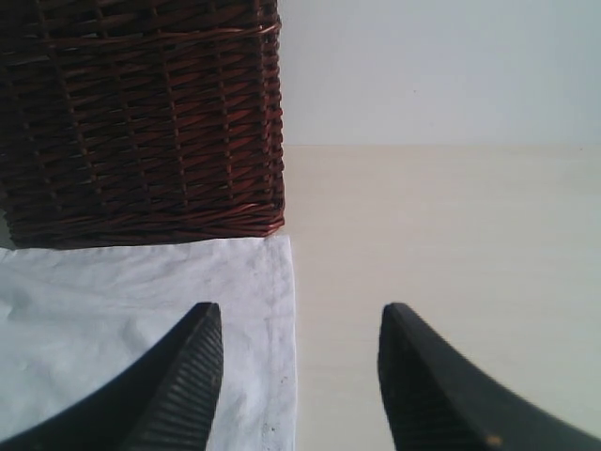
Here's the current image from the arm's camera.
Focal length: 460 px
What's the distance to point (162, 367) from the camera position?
~3.3 inches
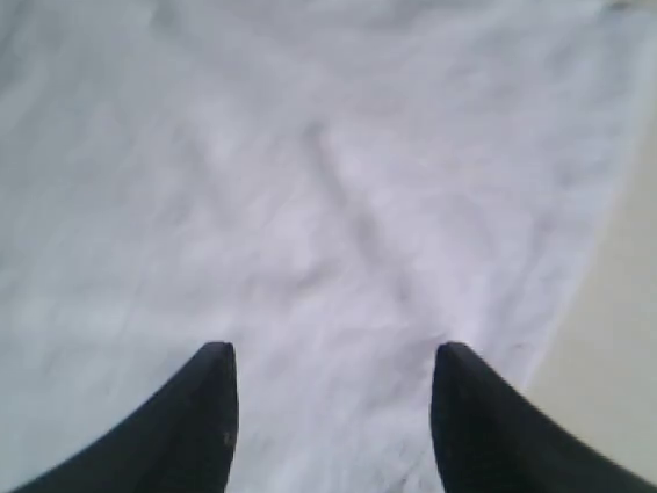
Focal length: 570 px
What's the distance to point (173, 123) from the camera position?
~11.7 inches
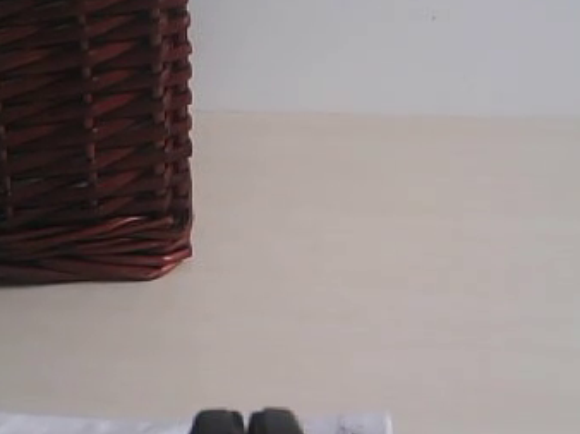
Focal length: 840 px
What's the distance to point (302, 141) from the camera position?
~25.2 inches
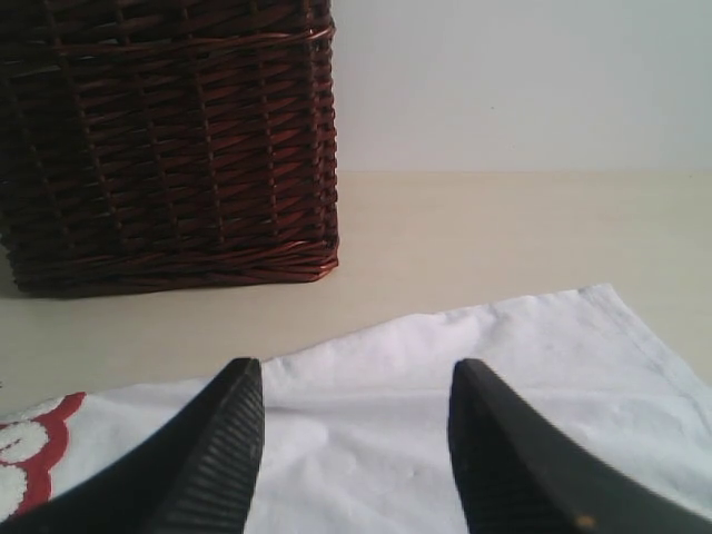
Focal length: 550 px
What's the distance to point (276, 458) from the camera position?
~12.7 inches
